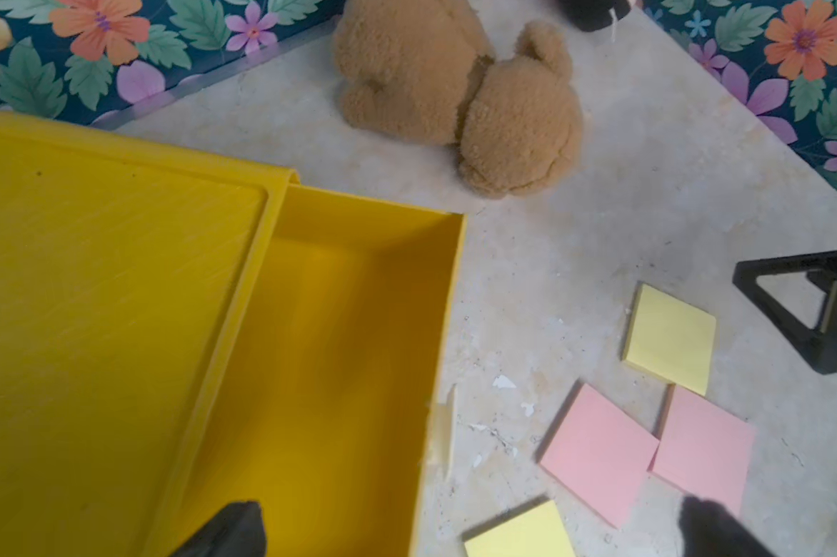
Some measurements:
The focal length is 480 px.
Prompt: Would turning the camera to the right make the pink sticky note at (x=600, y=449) drift toward the edge of the frame?
Response: No

Prompt: Of the brown teddy bear or the pink sticky note, which one would someone be wrong to call the one on the right in this photo?
Response: The brown teddy bear

Prompt: If this image were rotated 180 degrees, which side of the gripper would the brown teddy bear be on, left or right?
Response: Right

Prompt: In a NumPy image array indexed as img[row, col] with row 0 at the top, is the row index of the brown teddy bear larger than that of the pink sticky note?
Response: No

